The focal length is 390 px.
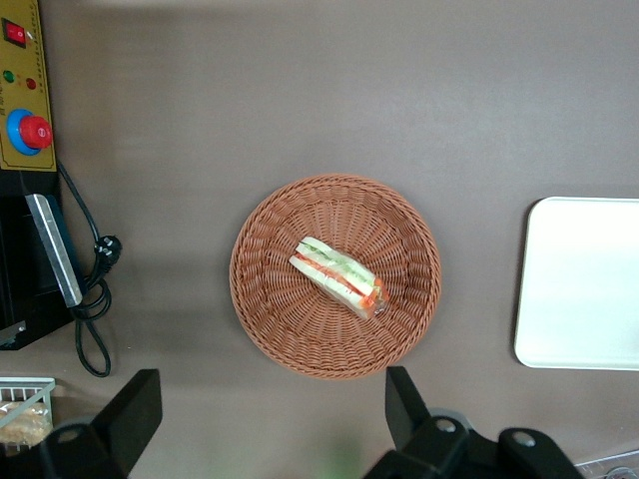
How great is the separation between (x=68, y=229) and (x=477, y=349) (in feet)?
2.153

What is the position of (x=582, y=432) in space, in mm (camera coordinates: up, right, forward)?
(-303, 420, 621)

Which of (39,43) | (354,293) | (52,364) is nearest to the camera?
(354,293)

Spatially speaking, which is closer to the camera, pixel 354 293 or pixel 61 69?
pixel 354 293

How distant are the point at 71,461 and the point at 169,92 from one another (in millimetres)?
559

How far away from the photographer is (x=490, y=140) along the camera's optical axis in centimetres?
55.5

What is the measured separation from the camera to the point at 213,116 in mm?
557

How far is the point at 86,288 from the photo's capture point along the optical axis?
575mm

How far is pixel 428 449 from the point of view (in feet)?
0.313

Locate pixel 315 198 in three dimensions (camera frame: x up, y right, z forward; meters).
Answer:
(0.066, -0.010, 0.547)

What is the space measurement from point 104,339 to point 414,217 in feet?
1.690

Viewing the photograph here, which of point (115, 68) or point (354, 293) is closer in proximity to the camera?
point (354, 293)

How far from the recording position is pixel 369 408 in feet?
2.042

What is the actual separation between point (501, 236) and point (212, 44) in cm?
50.2

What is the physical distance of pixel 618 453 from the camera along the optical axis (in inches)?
24.58

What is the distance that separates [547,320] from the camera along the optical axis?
591mm

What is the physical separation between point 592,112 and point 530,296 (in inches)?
10.96

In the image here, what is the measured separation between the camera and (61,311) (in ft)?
1.866

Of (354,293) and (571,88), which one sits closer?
(354,293)

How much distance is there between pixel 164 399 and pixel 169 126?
0.431 meters

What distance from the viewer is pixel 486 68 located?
21.26 inches

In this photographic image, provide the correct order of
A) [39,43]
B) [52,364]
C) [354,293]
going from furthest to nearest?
1. [52,364]
2. [39,43]
3. [354,293]

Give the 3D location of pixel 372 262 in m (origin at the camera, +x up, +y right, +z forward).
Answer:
(-0.027, 0.074, 0.570)
